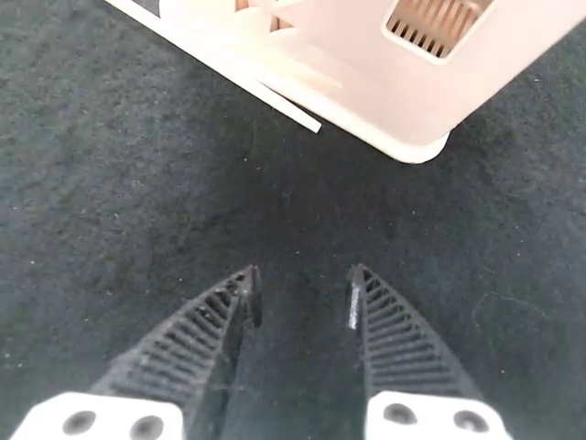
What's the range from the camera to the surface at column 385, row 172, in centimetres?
The camera sees the surface at column 385, row 172 at a depth of 18.1 centimetres.

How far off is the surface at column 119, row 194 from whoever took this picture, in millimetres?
The distance between the lens and the surface at column 119, row 194 is 161 millimetres.

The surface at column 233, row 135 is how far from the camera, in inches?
The camera sees the surface at column 233, row 135 at a depth of 6.9 inches.

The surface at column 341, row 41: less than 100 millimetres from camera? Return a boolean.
false

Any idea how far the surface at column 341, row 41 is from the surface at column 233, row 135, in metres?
The direct distance between the surface at column 341, row 41 and the surface at column 233, row 135 works out to 0.057 metres.

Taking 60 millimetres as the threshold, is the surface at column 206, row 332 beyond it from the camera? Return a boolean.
true

